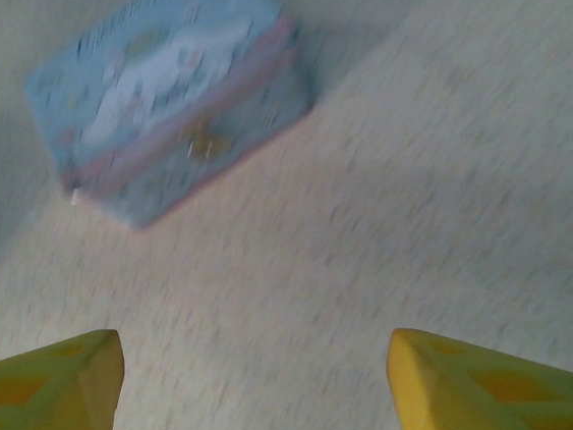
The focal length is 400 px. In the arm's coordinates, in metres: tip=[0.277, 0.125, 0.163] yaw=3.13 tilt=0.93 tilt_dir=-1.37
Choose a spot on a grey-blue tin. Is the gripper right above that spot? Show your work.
Grey-blue tin: pixel (171, 127)
Where the gripper would land: (328, 374)
Error right in the image ≈ -0.072 m
Error up in the image ≈ 0.134 m
Image right, in the arm's axes = (cos(yaw), sin(yaw)) = (cos(3.13), sin(3.13)) = (-1.000, 0.012)
Image up, in the arm's axes = (-sin(yaw), cos(yaw)) = (-0.012, -1.000)
Move = error right * image right + error up * image up = -0.072 * (-1.000, 0.012) + 0.134 * (-0.012, -1.000) = (0.070, -0.135) m
New position = tip + move = (0.277, 0.125) + (0.070, -0.135) = (0.347, -0.010) m
Distance to move = sqrt(0.070^2 + (-0.135)^2) = 0.152 m
Lined up (within 0.02 m)? 0.152 >= 0.02, so no
